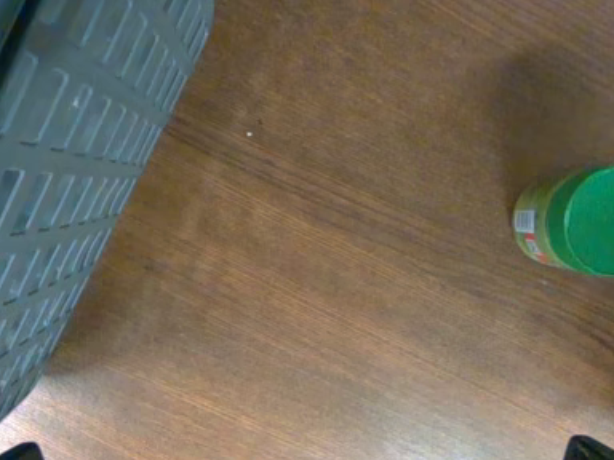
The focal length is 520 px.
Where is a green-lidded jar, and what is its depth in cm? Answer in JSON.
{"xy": [592, 219], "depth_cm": 30.4}
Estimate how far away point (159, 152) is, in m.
0.385
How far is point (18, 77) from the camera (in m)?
0.155
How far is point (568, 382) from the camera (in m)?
0.400
